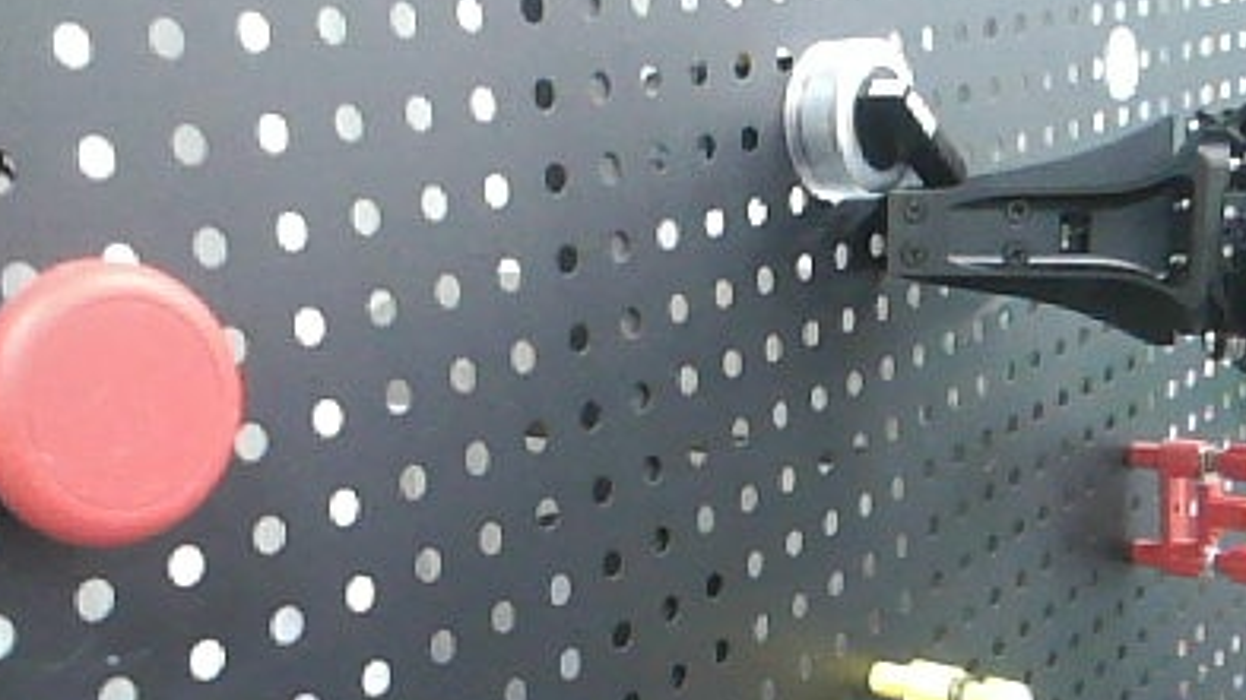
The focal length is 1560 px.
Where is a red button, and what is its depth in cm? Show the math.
Location: (103, 375)
Endpoints: (4, 502), (202, 304)
Size in pixels = √((202 − 4)² + (502 − 304)²) = 280 px
Physical size ≈ 3.8 cm
Depth = focal length × physical size ÷ size in pixels = 1560 × 3.8 ÷ 280 = 21.2 cm
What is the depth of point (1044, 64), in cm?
44.4
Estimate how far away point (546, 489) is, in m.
0.304
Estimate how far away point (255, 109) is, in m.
0.246
